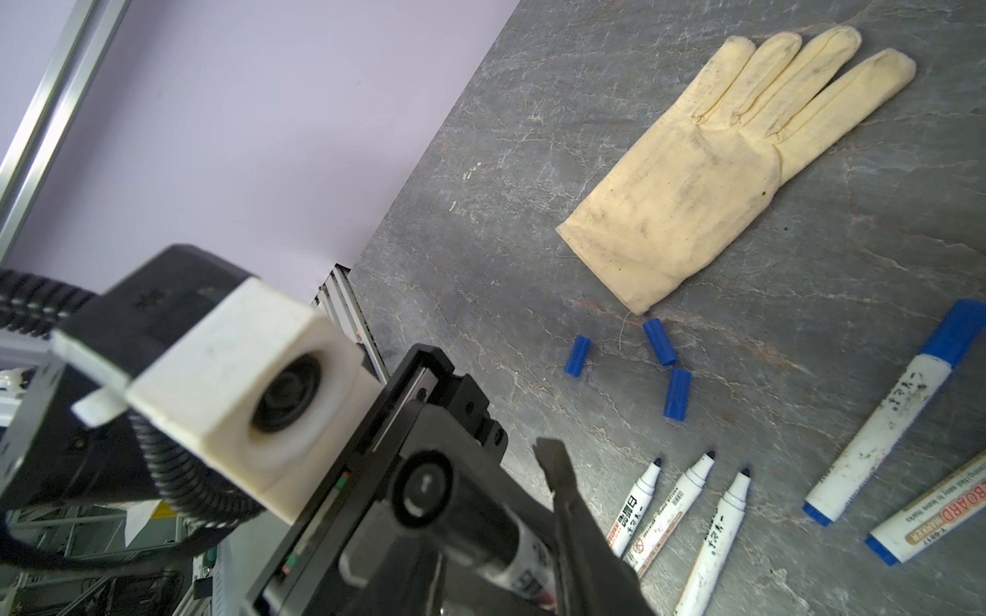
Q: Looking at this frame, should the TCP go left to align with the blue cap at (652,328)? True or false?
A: False
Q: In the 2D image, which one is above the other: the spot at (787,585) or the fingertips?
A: The fingertips
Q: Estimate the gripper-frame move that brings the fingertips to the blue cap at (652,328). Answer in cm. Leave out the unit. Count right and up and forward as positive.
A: [13, -6, 17]
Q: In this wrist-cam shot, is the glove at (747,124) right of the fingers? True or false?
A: True
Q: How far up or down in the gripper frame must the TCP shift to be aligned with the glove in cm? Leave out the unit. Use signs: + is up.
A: 8
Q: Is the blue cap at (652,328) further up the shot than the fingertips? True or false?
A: True
